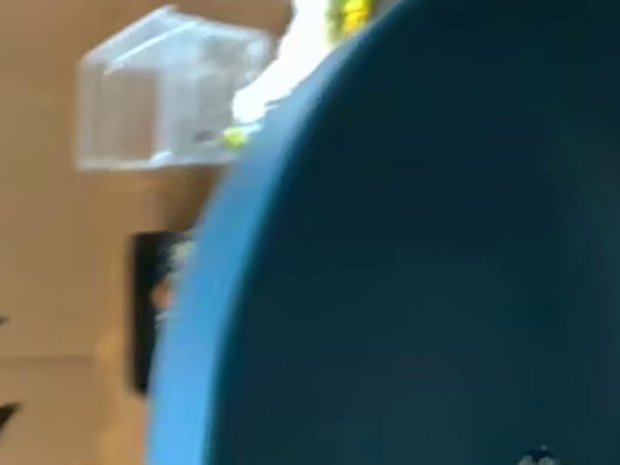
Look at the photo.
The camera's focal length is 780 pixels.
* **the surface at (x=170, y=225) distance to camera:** 89.2 cm
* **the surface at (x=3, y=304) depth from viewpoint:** 110.9 cm
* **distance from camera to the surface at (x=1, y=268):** 110.9 cm
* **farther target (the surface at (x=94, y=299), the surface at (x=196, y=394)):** the surface at (x=94, y=299)
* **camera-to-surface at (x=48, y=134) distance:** 114.6 cm
